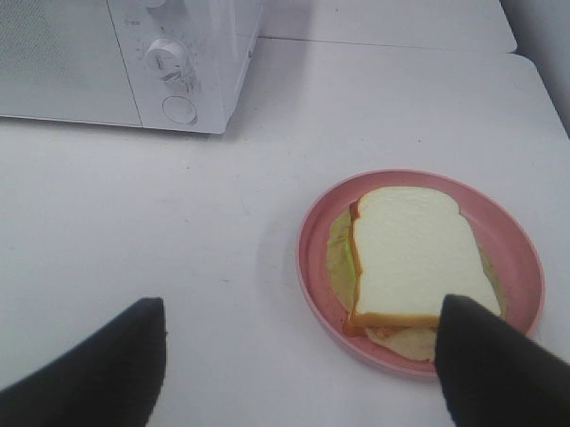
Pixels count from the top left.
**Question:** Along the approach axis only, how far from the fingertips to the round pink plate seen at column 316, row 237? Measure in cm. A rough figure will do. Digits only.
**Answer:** 29

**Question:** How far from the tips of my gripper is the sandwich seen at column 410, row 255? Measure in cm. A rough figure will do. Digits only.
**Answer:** 28

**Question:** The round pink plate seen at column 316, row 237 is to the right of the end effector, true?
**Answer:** yes

